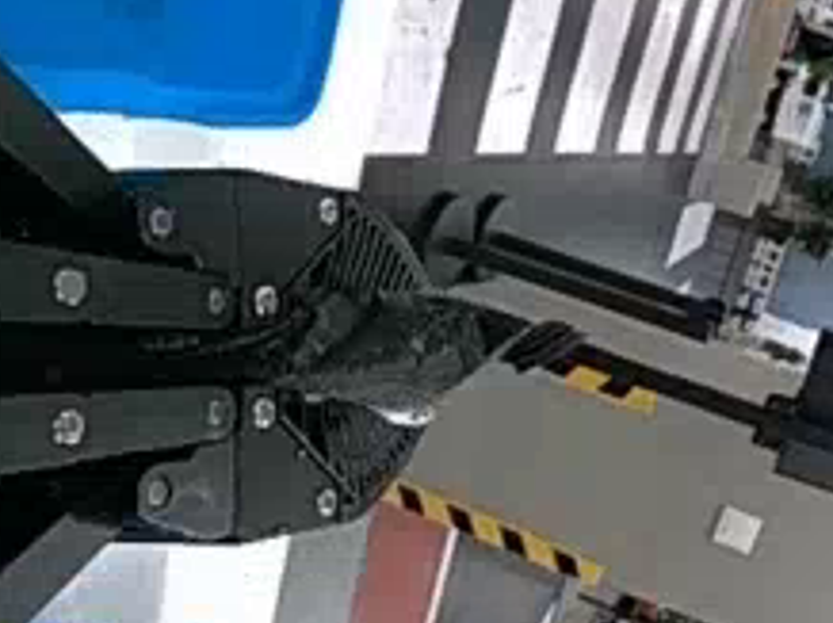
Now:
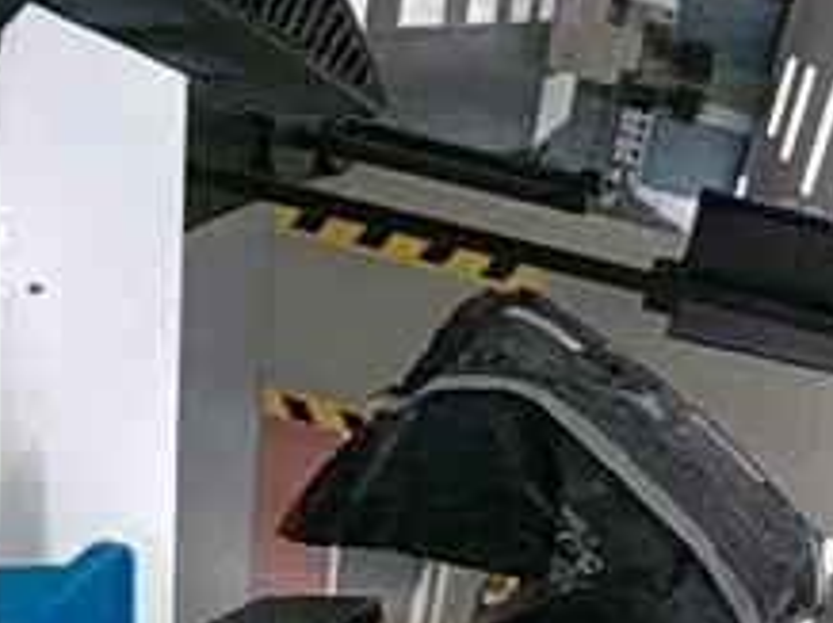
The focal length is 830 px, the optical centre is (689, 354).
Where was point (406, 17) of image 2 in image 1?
[563, 143]
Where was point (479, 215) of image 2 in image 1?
[603, 334]
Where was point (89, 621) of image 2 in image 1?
out of view
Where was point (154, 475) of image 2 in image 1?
[262, 568]
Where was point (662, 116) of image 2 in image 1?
[795, 249]
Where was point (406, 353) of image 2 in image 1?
[518, 458]
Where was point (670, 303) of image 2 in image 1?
[779, 440]
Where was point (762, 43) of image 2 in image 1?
out of view
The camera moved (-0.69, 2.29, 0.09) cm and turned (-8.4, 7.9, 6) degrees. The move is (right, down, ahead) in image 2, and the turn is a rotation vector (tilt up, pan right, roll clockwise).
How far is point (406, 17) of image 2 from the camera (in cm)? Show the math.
Match in image 1: (563, 143)
Lens distortion: small
With the camera's turn undone = (563, 143) rotated by (8.4, -7.9, -6) degrees = (403, 20)
Shift in x = 403 - 406 = -3 px, too small to triangulate
Depth by eye ≈ 288.1 cm
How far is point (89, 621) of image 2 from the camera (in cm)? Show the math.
Match in image 1: out of view, so can't triangulate
Depth by eye ≈ 47.4 cm
